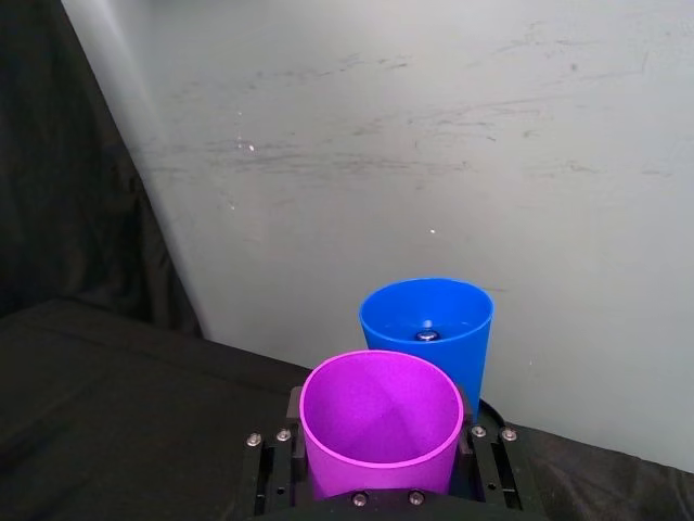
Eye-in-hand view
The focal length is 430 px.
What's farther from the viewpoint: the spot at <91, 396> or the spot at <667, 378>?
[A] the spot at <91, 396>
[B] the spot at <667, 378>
B
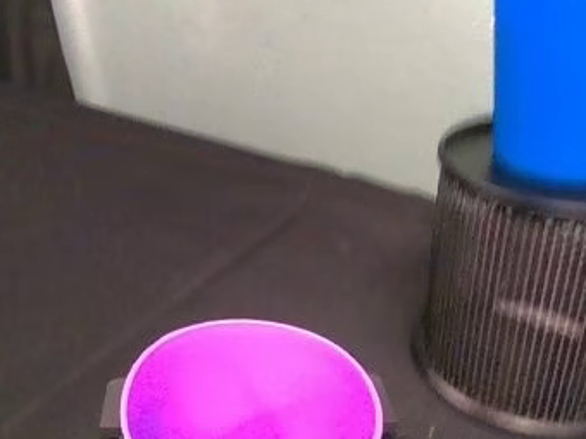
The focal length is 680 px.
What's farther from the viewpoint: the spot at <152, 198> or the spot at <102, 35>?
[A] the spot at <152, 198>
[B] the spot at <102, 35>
B
